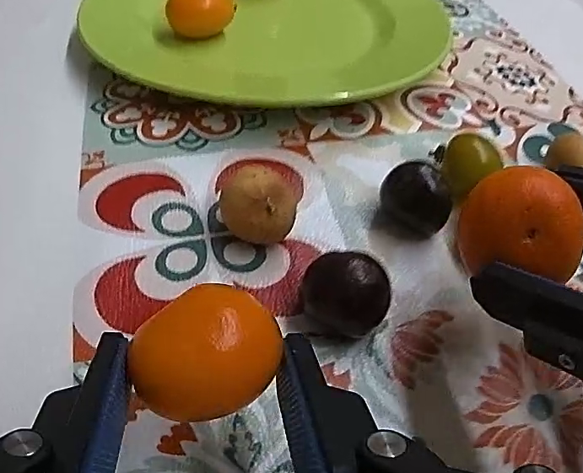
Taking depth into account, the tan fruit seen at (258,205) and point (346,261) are 3.6 cm apart.
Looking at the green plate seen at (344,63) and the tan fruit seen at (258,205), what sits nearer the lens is the tan fruit.
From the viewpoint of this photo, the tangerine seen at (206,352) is 10.4 cm away.
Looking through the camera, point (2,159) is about 20.8 cm away.
